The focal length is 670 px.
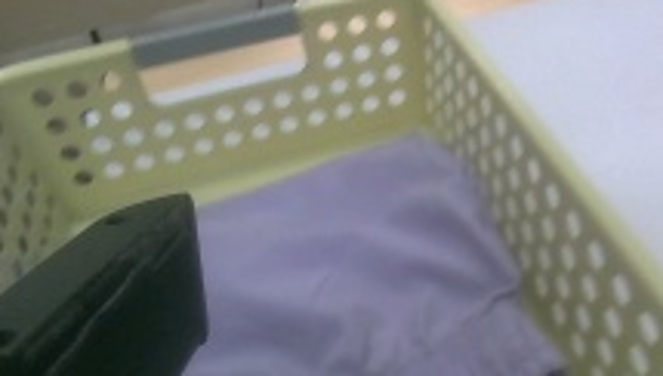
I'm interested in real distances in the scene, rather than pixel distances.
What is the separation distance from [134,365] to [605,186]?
0.290 meters

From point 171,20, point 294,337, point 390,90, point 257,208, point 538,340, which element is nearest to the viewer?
point 538,340

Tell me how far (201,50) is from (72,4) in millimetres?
1229

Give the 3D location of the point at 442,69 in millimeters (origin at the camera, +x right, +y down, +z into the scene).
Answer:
(54, -57, 318)

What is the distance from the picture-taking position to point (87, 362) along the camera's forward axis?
0.234ft

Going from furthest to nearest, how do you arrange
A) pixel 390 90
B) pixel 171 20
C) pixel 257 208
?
pixel 171 20 → pixel 390 90 → pixel 257 208

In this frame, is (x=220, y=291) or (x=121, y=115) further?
(x=121, y=115)

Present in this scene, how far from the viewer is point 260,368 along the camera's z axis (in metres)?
0.242

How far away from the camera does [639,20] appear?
16.95 inches

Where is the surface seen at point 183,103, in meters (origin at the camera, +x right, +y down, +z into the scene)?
(-0.071, -0.042, 0.343)

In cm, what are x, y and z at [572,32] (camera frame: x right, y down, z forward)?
(16.2, -10.5, 43.0)

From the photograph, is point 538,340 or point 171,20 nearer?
point 538,340

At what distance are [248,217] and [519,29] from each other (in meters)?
0.240

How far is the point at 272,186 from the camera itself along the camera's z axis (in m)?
0.337

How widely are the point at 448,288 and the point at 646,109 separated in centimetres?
18.9

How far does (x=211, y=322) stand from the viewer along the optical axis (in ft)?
0.860

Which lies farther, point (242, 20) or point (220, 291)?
point (242, 20)

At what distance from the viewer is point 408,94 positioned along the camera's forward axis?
35.9cm

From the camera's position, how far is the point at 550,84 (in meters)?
0.392

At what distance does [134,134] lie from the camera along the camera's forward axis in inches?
13.80

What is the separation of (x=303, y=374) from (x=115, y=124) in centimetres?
17.0

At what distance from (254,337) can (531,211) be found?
0.113 m

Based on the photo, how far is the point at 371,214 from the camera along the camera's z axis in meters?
0.301
